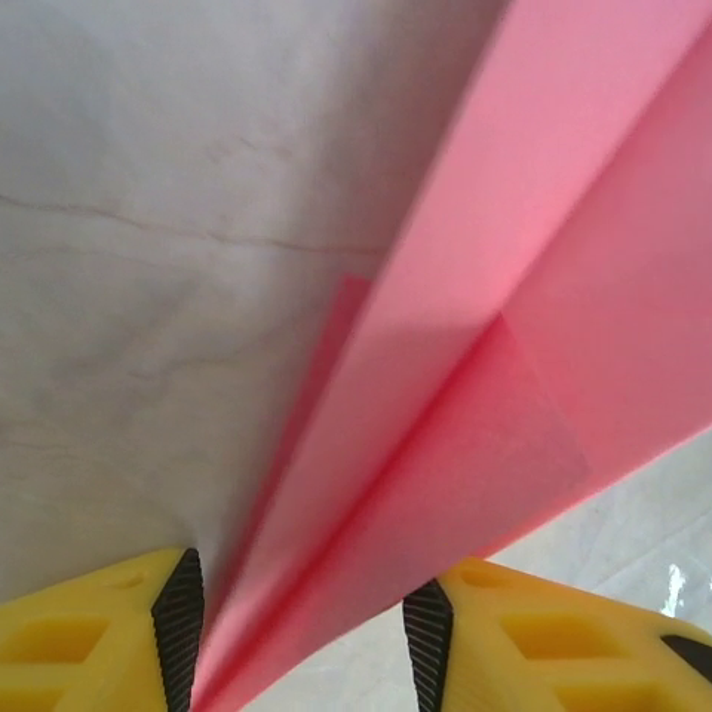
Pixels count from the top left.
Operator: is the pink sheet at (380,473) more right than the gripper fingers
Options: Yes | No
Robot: Yes
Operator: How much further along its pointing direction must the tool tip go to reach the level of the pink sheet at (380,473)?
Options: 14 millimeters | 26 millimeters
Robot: 14 millimeters
